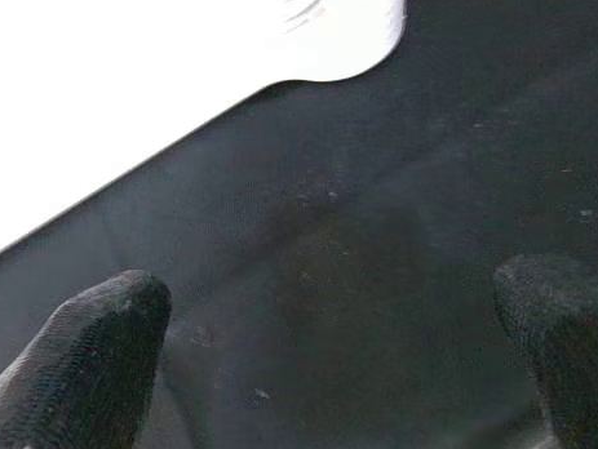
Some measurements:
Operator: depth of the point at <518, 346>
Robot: 9.2 cm.
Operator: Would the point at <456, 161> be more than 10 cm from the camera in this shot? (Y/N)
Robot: Y.
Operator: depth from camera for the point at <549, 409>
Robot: 8.3 cm.
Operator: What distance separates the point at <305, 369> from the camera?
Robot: 17.3 cm.
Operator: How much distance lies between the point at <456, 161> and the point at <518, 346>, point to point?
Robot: 11.1 cm.
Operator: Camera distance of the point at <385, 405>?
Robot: 16.1 cm.
